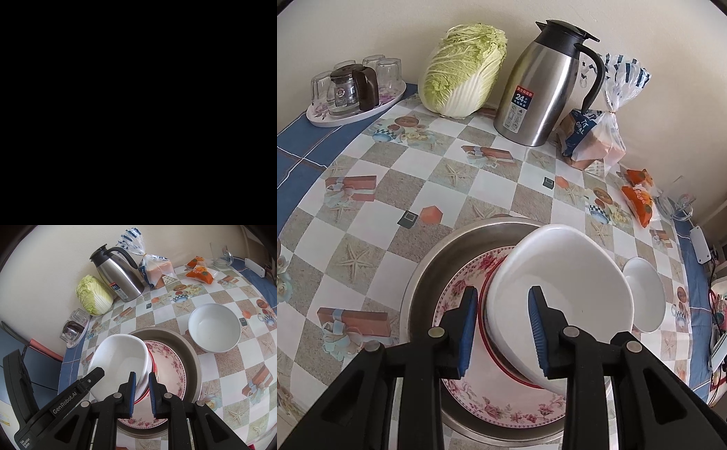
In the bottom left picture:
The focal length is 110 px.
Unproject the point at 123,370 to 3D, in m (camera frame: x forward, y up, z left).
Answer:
(0.184, -0.041, 0.029)

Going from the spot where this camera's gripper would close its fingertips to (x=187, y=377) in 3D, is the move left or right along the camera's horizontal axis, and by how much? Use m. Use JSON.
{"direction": "right", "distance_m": 0.075}

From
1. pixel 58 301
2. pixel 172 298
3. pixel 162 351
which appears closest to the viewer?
pixel 162 351

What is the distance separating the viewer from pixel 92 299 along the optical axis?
400mm

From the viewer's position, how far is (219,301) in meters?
0.23

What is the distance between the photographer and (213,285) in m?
0.25

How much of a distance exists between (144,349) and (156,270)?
324 mm

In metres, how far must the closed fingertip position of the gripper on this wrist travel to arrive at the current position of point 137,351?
0.05

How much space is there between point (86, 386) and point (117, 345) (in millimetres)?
91

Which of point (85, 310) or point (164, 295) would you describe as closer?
point (164, 295)

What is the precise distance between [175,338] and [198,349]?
0.07m

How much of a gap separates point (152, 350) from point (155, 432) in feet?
0.55

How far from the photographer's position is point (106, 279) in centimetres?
35.8

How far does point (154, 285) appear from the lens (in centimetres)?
36.9

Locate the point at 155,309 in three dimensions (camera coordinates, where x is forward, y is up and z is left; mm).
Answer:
(341, 129, -49)

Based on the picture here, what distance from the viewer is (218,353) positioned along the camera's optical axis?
0.614ft

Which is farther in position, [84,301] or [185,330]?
[84,301]

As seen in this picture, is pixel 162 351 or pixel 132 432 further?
pixel 162 351

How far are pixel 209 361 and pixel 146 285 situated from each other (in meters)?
0.43

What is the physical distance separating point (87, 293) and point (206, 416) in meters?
0.50

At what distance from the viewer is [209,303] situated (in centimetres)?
18.6

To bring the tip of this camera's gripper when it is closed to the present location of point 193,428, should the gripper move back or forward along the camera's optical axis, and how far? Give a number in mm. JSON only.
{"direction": "back", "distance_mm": 78}

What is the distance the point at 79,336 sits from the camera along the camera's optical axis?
1.817ft

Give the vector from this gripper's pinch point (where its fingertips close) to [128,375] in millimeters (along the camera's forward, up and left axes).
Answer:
(47, -11, 21)

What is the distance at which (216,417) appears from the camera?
1.76 inches

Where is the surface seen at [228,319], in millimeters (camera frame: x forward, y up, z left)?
(166, 60, -189)

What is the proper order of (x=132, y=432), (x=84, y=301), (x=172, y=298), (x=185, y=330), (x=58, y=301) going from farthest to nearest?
1. (x=58, y=301)
2. (x=84, y=301)
3. (x=172, y=298)
4. (x=185, y=330)
5. (x=132, y=432)
